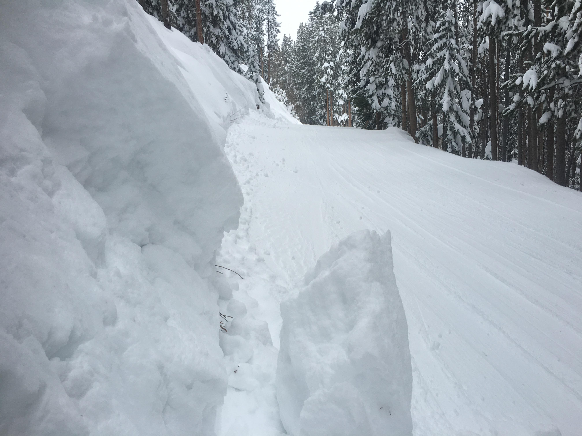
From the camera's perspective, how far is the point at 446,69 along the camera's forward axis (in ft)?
46.6

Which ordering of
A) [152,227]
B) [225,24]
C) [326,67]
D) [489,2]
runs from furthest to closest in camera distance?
[326,67] > [225,24] > [489,2] > [152,227]

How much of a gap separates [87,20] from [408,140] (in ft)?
47.9

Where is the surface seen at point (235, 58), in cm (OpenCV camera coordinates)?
(-436, -1246, 2430)

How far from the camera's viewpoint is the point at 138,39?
2256 mm

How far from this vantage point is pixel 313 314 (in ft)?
6.94

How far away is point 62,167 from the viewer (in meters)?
1.84

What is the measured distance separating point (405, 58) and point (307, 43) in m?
30.0

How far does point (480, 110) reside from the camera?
62.5 feet

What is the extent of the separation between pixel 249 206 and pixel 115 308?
4.70m

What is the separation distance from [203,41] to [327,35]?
20490 mm

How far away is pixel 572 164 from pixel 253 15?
40573 mm

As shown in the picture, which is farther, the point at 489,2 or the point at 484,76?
the point at 484,76

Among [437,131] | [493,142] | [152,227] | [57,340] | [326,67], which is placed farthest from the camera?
[326,67]

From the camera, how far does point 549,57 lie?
7965 mm

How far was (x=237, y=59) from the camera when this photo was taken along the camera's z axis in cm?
2516

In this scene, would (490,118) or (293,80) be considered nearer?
(490,118)

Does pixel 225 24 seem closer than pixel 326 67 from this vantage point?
Yes

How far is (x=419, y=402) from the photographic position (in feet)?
8.27

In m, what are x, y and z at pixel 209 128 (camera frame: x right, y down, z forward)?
(-0.73, -0.80, 2.78)

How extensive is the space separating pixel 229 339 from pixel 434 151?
11672 mm

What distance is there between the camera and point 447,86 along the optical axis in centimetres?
1451

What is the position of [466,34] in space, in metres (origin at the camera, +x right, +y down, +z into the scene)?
(11.31, -11.80, 20.00)
